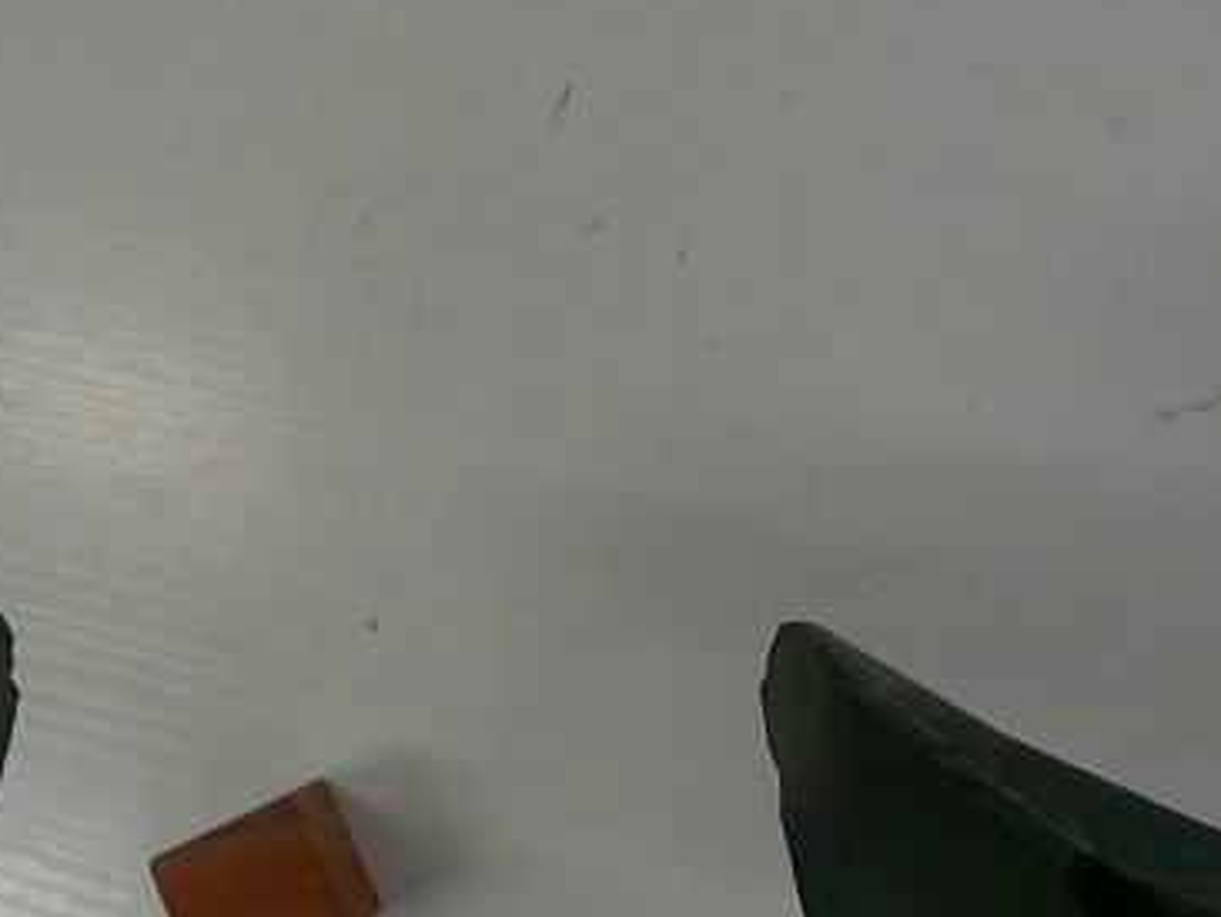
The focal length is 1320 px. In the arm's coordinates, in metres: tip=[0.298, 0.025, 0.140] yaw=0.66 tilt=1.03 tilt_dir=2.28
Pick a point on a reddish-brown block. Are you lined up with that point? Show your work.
Reddish-brown block: pixel (275, 891)
Spot straight below the gripper: (467, 668)
Offset right in the picture ≈ -0.034 m
Offset up in the picture ≈ -0.042 m
Picture right, in the arm's axes = (cos(yaw), sin(yaw)) = (cos(0.66), sin(0.66)) = (0.790, 0.613)
Picture up, in the arm's axes = (-sin(yaw), cos(yaw)) = (-0.613, 0.790)
Move = offset right × picture right + offset up × picture up = -0.034 × (0.790, 0.613) + (-0.042) × (-0.613, 0.790) = (-0.001, -0.054) m
New position = tip + move = (0.298, 0.025) + (-0.001, -0.054) = (0.297, -0.029) m
Length of the move = √((-0.001)² + (-0.054)²) = 0.054 m
Lined up (within 0.02 m)? 0.054 ≥ 0.02, so no
